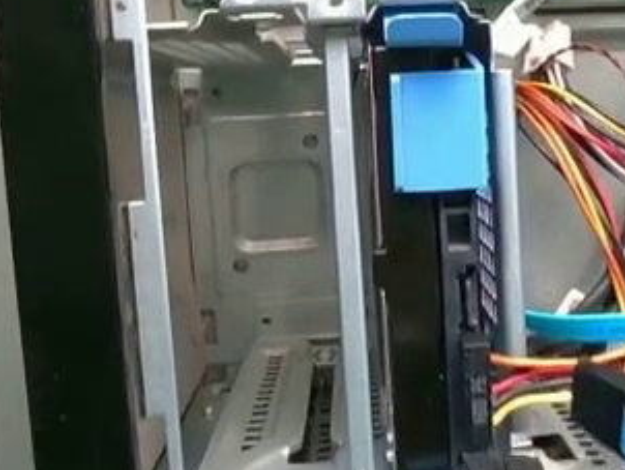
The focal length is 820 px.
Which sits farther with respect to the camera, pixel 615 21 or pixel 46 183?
pixel 615 21

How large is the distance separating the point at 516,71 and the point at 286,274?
0.403ft

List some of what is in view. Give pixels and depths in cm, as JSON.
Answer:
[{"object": "disk", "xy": [448, 292], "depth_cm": 18.5}]

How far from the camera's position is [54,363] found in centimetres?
16.9

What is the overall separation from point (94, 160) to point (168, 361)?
0.143 feet

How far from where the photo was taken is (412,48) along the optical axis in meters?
0.18

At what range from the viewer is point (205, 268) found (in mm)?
339

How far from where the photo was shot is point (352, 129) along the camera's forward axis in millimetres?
179

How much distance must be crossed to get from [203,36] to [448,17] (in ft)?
0.20

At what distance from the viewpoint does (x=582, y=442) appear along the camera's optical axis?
25.5 centimetres

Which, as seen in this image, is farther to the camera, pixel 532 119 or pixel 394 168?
pixel 532 119

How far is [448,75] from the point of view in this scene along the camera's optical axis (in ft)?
0.57

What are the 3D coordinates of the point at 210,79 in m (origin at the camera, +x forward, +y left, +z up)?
(0.328, 0.039, 0.061)

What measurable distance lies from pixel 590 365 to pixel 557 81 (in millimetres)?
168

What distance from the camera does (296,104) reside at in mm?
328

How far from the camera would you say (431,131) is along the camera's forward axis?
0.575 feet

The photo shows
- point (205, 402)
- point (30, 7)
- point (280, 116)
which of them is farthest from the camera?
point (280, 116)

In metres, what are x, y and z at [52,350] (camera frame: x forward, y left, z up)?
(0.169, 0.049, -0.022)
